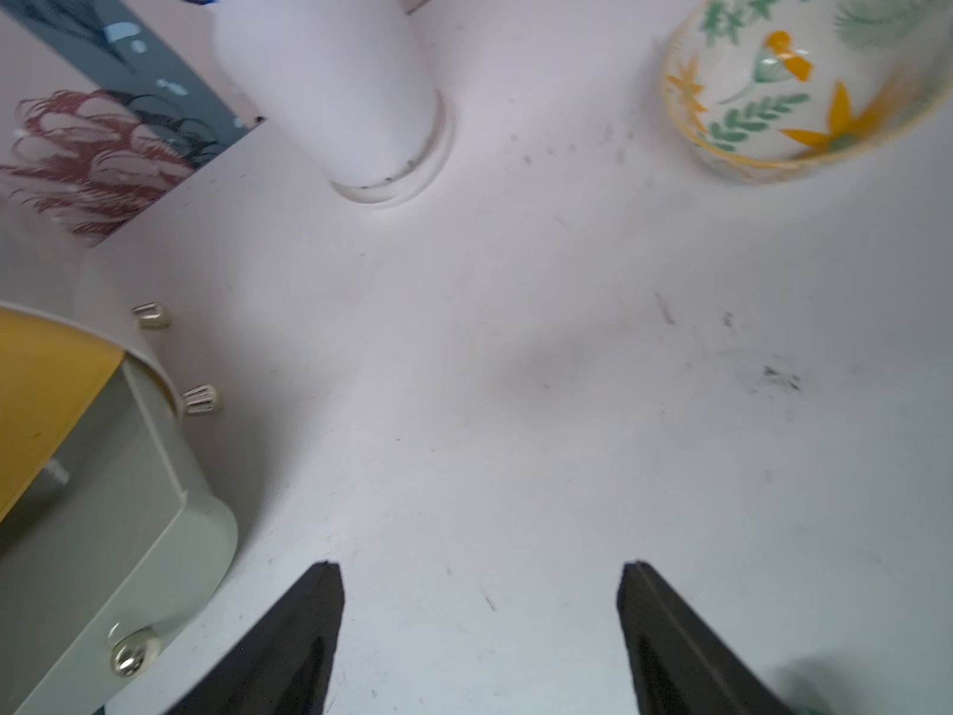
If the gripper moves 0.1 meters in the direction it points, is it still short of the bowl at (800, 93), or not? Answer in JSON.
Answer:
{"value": true}
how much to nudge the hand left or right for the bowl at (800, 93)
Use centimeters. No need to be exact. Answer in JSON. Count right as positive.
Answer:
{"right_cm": 19}
